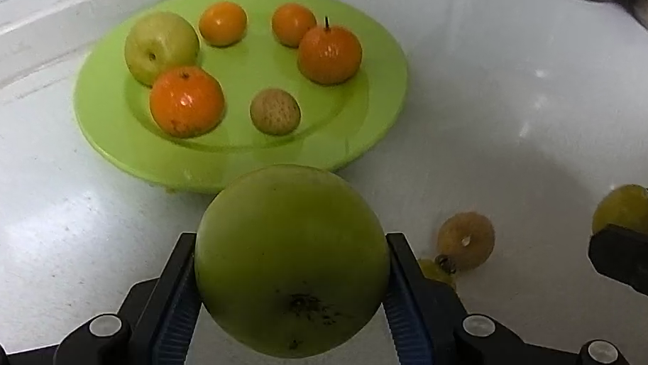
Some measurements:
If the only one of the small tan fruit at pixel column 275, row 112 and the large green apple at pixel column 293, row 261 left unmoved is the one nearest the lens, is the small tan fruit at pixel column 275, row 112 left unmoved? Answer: no
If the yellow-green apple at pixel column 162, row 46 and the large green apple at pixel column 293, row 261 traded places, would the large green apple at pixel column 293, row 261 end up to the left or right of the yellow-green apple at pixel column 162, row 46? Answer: left
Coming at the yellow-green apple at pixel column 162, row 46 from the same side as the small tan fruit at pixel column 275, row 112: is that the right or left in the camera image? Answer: right
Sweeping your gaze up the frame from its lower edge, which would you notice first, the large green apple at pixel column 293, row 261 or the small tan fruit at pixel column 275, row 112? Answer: the large green apple
